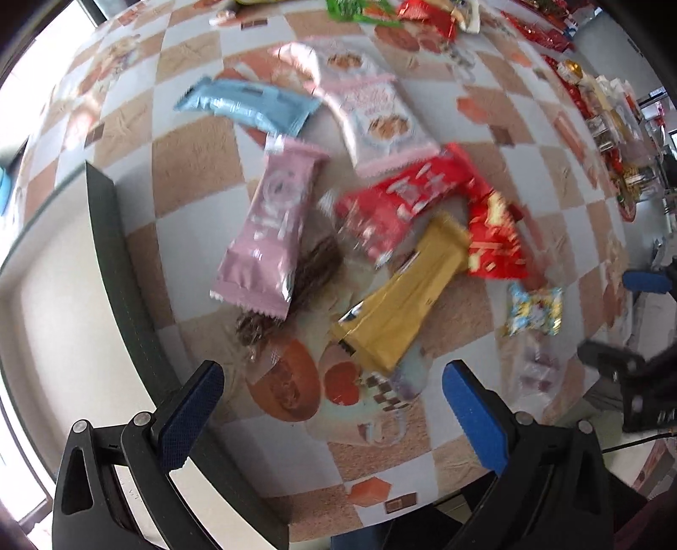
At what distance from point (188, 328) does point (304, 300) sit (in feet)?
0.252

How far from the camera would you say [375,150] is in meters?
0.157

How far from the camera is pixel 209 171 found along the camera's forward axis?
0.149 metres

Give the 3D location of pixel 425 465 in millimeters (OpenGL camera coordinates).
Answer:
(72, -138, -161)

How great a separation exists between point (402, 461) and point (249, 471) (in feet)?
0.370

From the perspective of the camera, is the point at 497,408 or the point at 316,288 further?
the point at 316,288

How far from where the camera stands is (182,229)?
0.482 ft

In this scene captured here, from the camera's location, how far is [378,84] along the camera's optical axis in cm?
14.4

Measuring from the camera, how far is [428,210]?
0.527ft

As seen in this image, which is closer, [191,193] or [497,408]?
[497,408]

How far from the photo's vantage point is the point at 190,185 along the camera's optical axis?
14.8 cm

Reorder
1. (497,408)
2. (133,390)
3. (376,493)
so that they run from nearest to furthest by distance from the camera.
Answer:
(497,408), (133,390), (376,493)

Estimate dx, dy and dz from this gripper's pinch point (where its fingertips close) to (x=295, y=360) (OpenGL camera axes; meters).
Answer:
(-0.022, -0.009, -0.023)

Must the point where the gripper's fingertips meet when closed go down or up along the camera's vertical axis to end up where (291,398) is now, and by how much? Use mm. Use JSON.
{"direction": "down", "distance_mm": 34}

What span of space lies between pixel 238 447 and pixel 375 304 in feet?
0.444

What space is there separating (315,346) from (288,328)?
0.063 feet

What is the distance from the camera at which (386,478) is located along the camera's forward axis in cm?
15.8

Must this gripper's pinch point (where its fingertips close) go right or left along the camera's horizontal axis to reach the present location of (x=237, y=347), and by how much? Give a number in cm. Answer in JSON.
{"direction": "left", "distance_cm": 5.8}

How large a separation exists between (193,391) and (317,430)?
0.098 m

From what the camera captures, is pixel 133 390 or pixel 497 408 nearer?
pixel 497 408

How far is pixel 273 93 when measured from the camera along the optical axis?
0.473 feet

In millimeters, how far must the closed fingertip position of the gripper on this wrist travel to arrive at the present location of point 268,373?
48

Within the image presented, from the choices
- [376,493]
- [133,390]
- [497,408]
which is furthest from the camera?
[376,493]

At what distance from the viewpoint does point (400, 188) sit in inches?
5.91

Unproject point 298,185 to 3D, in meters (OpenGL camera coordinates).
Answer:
(-0.022, 0.065, -0.153)

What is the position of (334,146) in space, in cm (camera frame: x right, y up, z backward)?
(0.1, 9.6, -15.8)

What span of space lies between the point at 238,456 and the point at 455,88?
1.167 ft
